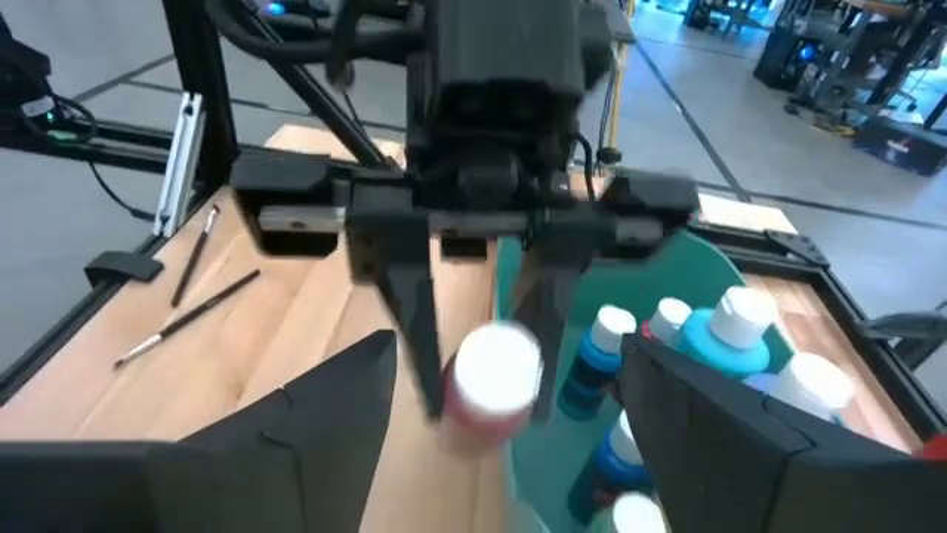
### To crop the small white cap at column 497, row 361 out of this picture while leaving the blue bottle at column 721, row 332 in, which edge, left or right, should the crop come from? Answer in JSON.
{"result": "left"}

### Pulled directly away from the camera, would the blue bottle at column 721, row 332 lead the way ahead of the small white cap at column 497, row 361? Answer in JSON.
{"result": "yes"}

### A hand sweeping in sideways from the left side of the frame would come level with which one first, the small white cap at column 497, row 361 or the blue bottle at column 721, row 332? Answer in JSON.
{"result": "the small white cap"}

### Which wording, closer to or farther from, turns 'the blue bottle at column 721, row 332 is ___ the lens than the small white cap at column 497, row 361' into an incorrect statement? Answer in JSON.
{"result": "closer to"}

